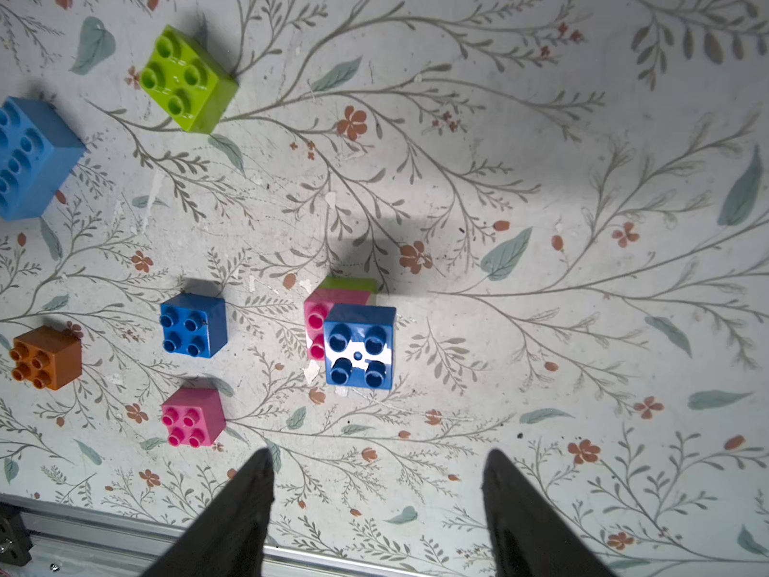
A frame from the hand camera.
Which is further into the scene, the lime green plastic brick located at (x=185, y=81) or the pink square plastic brick located at (x=192, y=409)? -> The pink square plastic brick.
How wide is the dark blue square lego brick located at (x=358, y=335) from the gripper's point of view? Use mm. -> 30 mm.
What is the direct line distance between the lime green plastic brick located at (x=185, y=81) and the pink square plastic brick located at (x=192, y=409)? Use mm. -> 188 mm.
How far off is the dark blue square lego brick located at (x=358, y=335) from whoever took this picture? Use mm. -> 143 mm.
